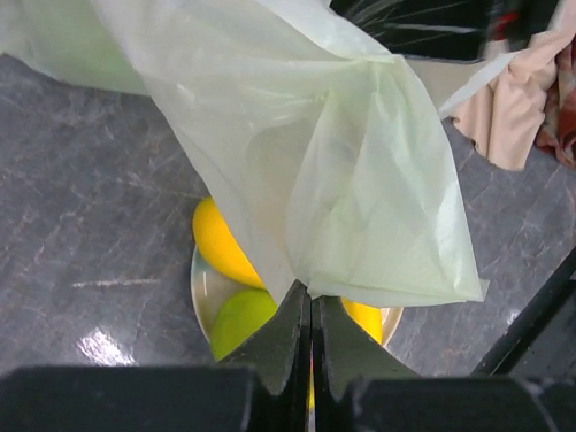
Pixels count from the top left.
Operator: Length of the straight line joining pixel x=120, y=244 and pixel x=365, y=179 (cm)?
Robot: 30.6 centimetres
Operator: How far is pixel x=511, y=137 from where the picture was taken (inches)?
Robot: 19.6 inches
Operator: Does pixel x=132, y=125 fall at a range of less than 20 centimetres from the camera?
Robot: Nope
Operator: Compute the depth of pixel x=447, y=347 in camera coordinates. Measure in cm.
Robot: 46.4 centimetres
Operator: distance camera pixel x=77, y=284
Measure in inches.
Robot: 14.6 inches
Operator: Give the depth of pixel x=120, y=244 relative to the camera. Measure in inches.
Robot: 15.0 inches
